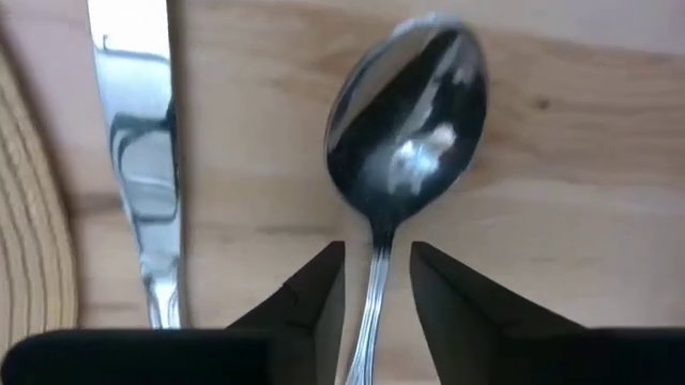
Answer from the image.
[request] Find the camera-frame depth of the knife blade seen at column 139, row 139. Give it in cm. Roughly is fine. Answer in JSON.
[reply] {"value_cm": 10}
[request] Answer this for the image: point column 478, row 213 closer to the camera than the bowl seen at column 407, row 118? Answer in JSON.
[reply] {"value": false}
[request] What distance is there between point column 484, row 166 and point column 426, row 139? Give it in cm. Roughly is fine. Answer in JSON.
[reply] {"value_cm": 3}
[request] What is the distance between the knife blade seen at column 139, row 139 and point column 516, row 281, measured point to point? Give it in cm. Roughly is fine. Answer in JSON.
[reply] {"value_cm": 13}
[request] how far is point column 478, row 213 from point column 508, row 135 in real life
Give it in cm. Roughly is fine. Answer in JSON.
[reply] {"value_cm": 3}
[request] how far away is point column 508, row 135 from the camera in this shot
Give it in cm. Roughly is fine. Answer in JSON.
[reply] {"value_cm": 10}
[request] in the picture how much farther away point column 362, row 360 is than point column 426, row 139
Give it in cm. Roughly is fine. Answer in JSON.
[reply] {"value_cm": 5}
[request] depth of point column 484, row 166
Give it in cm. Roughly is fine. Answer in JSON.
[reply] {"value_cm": 11}
